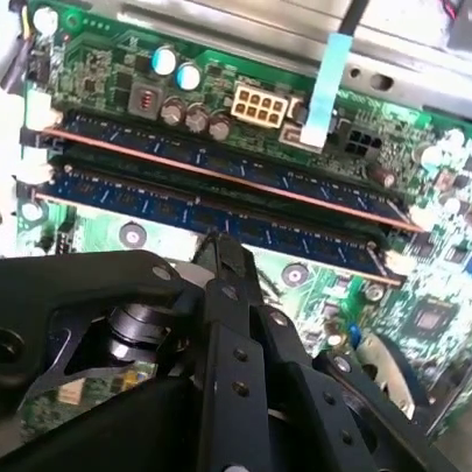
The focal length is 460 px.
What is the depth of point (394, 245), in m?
0.196
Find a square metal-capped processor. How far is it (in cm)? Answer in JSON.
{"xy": [430, 317], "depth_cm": 22.2}
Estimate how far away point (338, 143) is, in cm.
17.6
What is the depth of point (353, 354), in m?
0.203
